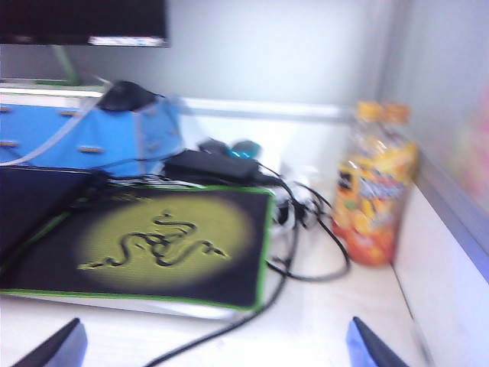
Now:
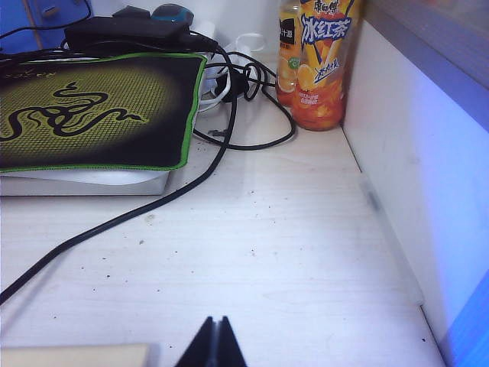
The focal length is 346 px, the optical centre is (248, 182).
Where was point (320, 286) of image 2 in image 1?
out of view
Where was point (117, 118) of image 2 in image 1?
[204, 251]
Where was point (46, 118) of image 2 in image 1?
[149, 246]
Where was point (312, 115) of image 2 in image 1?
[366, 255]
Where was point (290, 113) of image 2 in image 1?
[344, 247]
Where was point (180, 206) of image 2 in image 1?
[247, 335]
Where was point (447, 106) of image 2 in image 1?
[488, 294]
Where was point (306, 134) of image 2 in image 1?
[358, 268]
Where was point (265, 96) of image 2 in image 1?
[321, 226]
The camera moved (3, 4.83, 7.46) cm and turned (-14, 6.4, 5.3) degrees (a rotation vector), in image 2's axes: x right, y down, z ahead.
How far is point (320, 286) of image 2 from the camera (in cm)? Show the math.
In image 1: out of view, so can't triangulate
Depth by eye ≈ 25.9 cm
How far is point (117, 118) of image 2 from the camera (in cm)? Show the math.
In image 1: (204, 251)
Lens distortion: small
Corrected for the turn = (204, 251) rotated by (14, -6.4, -5.3) degrees = (168, 172)
Shift in y = 172 - 118 = 54 px
Pixels from centre = 172 - 182 = -10 px
Depth = (focal length × move down - pixels from centre × move ahead) / shift = (346 × 4.83 - (-10) × 7.46) / 54 = (1671.18 - (-74.6)) / 54 = 1745.78 / 54 = 32.3 cm
